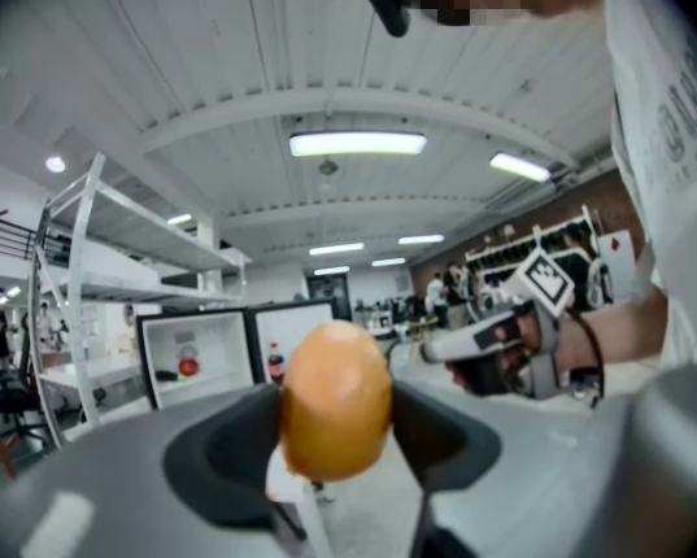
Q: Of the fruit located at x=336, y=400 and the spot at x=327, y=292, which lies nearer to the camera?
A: the fruit located at x=336, y=400
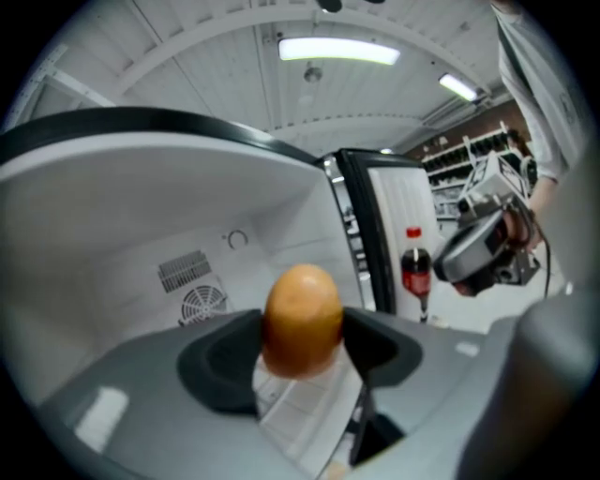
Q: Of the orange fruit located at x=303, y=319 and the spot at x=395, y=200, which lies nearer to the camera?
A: the orange fruit located at x=303, y=319
